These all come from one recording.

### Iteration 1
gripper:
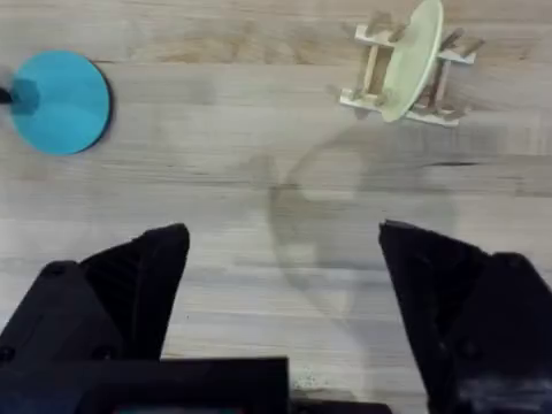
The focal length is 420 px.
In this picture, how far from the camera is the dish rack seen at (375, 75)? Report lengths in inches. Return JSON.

{"value_in": 17.8}

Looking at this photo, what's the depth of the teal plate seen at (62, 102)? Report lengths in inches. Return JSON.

{"value_in": 18.7}

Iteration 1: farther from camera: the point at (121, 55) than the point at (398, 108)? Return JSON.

{"value": true}

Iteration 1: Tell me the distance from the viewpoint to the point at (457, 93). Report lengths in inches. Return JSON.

{"value_in": 17.7}


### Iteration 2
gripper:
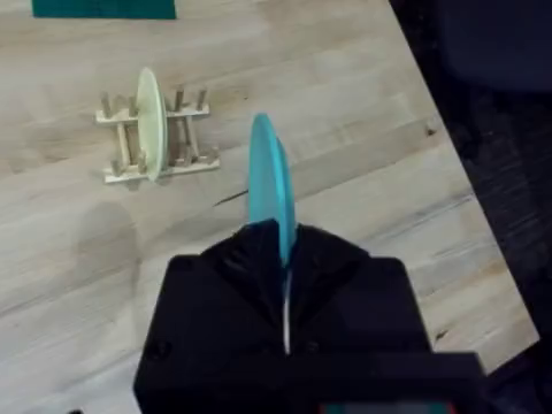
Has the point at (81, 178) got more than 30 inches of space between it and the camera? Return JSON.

{"value": false}


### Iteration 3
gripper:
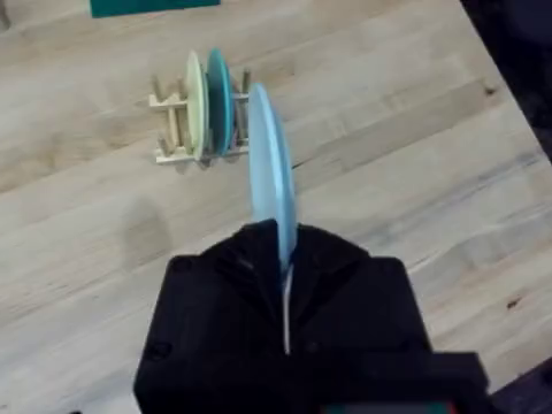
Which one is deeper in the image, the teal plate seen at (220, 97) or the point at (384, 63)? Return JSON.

{"value": "point at (384, 63)"}


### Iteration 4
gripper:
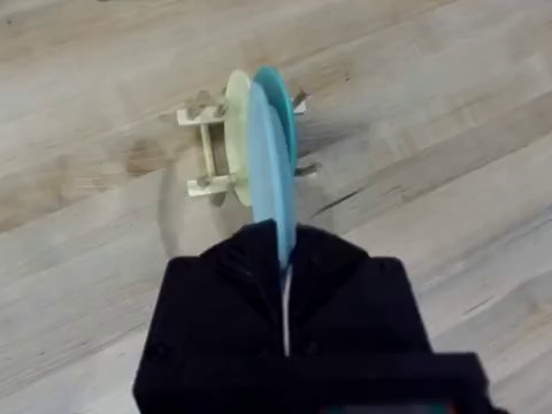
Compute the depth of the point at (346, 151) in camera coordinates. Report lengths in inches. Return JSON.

{"value_in": 17.4}

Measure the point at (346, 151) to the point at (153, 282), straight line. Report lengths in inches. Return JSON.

{"value_in": 9.3}

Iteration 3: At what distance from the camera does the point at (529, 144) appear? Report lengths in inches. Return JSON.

{"value_in": 22.4}


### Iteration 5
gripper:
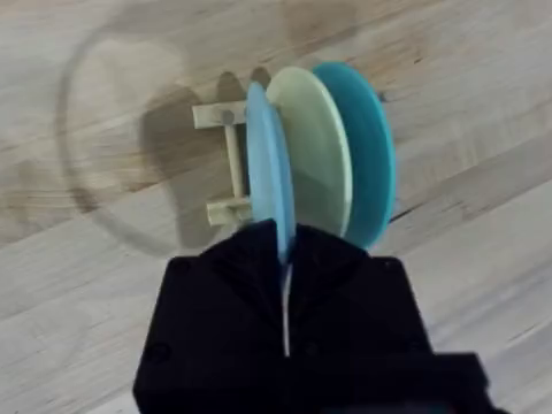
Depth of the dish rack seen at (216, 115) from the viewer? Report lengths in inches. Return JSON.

{"value_in": 11.3}

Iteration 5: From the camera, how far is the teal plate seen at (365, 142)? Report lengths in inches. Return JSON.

{"value_in": 8.5}

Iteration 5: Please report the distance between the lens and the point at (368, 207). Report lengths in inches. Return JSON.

{"value_in": 8.7}

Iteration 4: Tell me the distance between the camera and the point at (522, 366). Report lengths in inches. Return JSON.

{"value_in": 18.6}

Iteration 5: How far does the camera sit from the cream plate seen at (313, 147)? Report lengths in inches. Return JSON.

{"value_in": 8.6}

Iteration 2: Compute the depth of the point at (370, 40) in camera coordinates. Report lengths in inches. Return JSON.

{"value_in": 24.2}

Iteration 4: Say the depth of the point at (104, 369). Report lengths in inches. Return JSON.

{"value_in": 15.7}

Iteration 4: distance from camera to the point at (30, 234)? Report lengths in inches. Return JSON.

{"value_in": 15.3}

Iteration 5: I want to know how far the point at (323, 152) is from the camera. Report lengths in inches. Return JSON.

{"value_in": 8.6}

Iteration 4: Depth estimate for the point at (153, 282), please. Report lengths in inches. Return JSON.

{"value_in": 16.0}

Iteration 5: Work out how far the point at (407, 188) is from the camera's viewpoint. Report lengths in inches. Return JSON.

{"value_in": 13.7}

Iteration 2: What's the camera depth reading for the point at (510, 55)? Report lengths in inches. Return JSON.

{"value_in": 46.8}

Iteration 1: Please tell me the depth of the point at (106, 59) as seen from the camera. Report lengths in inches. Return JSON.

{"value_in": 18.6}

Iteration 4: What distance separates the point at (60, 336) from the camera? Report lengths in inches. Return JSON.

{"value_in": 15.4}

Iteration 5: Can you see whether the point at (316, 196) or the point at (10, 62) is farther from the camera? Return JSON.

{"value": "point at (10, 62)"}

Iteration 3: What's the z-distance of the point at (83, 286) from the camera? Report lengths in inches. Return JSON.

{"value_in": 18.3}

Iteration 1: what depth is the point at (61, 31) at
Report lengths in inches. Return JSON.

{"value_in": 18.6}

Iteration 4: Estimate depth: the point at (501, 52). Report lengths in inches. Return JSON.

{"value_in": 18.7}

